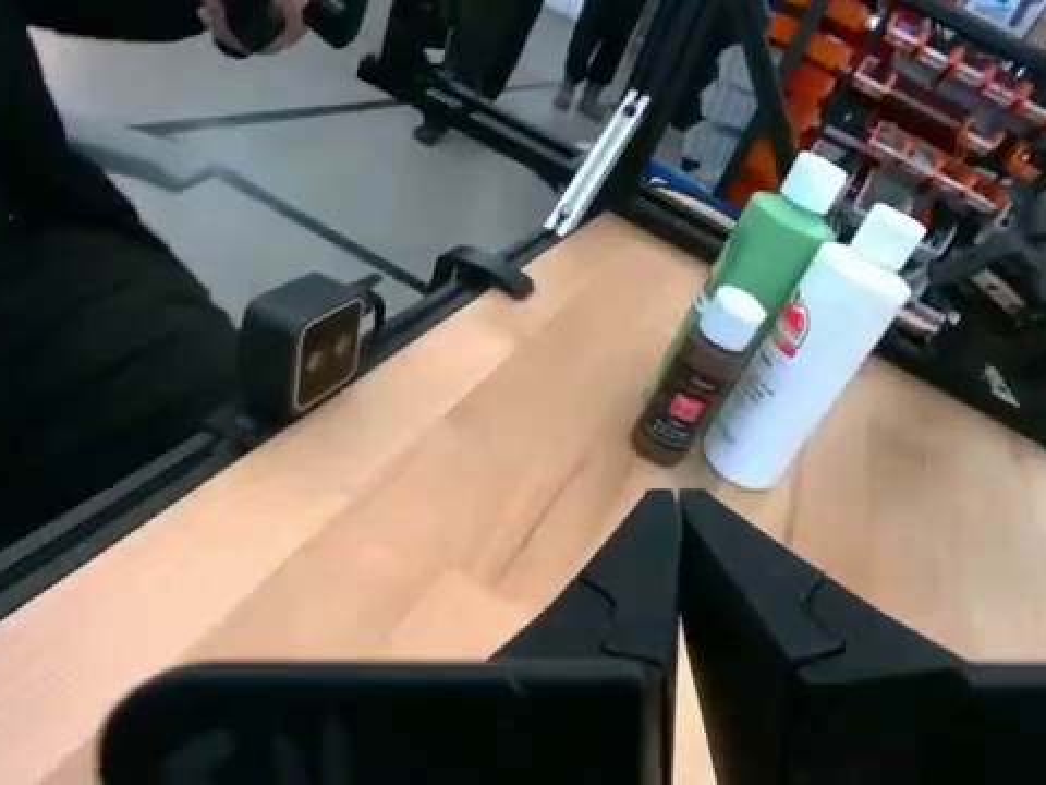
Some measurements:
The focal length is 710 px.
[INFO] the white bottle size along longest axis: 16.4 cm
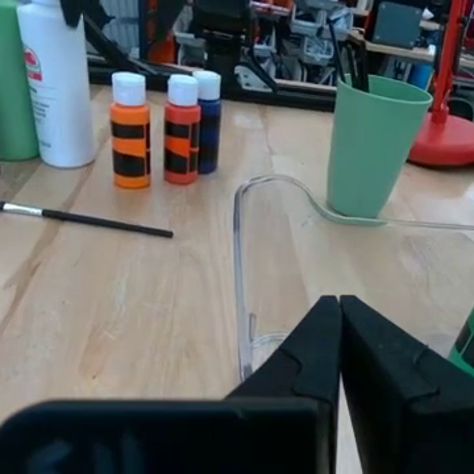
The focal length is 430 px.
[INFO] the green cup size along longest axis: 13.4 cm
